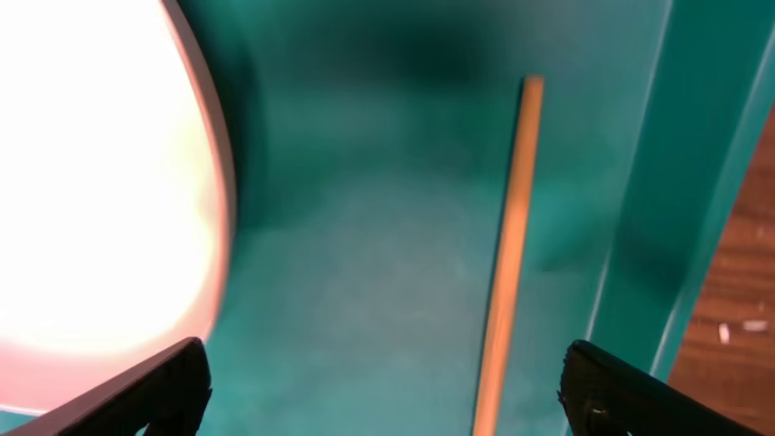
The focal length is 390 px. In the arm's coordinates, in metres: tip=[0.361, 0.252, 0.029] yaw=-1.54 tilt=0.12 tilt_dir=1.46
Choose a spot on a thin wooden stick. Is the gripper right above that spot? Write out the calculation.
Thin wooden stick: pixel (526, 141)
Where the gripper would land: (396, 285)
Error right in the image ≈ 0.032 m
Error up in the image ≈ 0.047 m
Image right, in the arm's axes = (cos(yaw), sin(yaw)) = (cos(-1.54), sin(-1.54)) = (0.031, -1.000)
Image up, in the arm's axes = (-sin(yaw), cos(yaw)) = (1.000, 0.031)
Move = error right × image right + error up × image up = 0.032 × (0.031, -1.000) + 0.047 × (1.000, 0.031) = (0.048, -0.031) m
Target = tip + move = (0.361, 0.252) + (0.048, -0.031) = (0.409, 0.221) m
Length of the move = √(0.048² + (-0.031)²) = 0.057 m
Lined up (within 0.02 m)? 0.057 ≥ 0.02, so no
